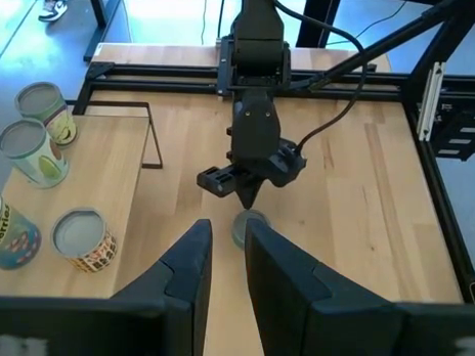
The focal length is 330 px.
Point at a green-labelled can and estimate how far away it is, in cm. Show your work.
Location: (27, 145)
Edges: (11, 124), (58, 182)
Apparent size = √((58 − 11)² + (182 − 124)²) = 75 px
Real size ≈ 10.0 cm
Distance from the camera = focal length × real size ÷ apparent size = 330 × 10.0 ÷ 75 = 44.0 cm
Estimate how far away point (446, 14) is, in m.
0.559
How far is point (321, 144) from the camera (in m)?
0.686
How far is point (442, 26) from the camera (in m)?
0.584
